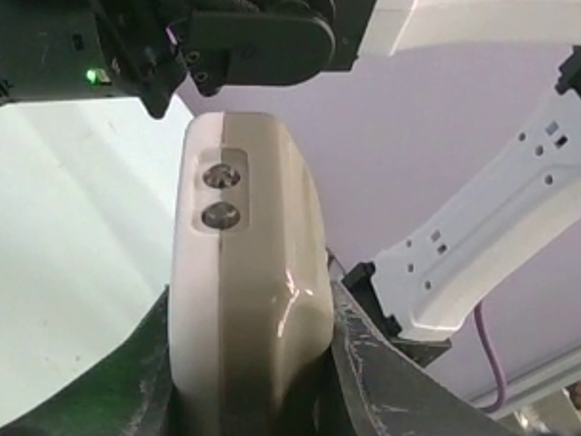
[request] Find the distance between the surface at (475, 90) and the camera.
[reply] Roughly 793 millimeters.
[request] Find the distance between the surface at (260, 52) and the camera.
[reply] Roughly 256 millimeters.
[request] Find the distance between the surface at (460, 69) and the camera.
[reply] Roughly 790 millimeters.
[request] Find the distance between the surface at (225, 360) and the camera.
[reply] Roughly 92 millimeters.
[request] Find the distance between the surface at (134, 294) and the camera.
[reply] Roughly 534 millimeters.
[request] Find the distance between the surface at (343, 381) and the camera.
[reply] Roughly 94 millimeters.
